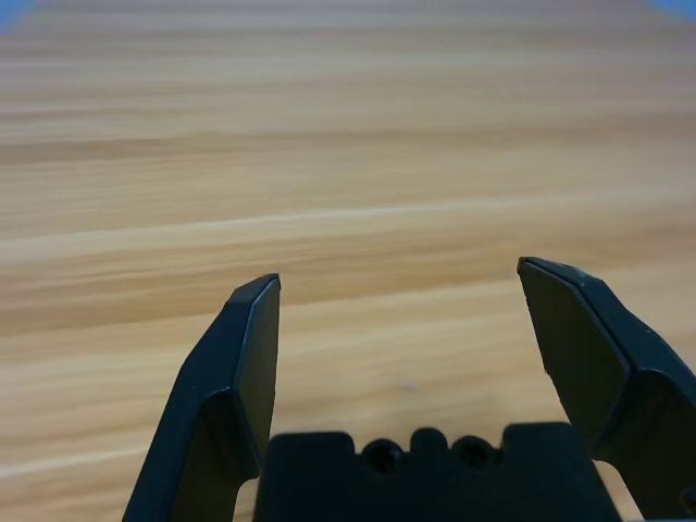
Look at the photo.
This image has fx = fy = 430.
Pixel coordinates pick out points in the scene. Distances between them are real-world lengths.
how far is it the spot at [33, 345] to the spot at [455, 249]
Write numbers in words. ten inches
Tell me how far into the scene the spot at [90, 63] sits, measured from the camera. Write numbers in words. fourteen inches
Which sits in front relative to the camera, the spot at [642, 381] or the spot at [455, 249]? the spot at [642, 381]
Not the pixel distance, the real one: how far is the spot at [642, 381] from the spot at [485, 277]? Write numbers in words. nine inches
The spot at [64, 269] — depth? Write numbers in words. ten inches
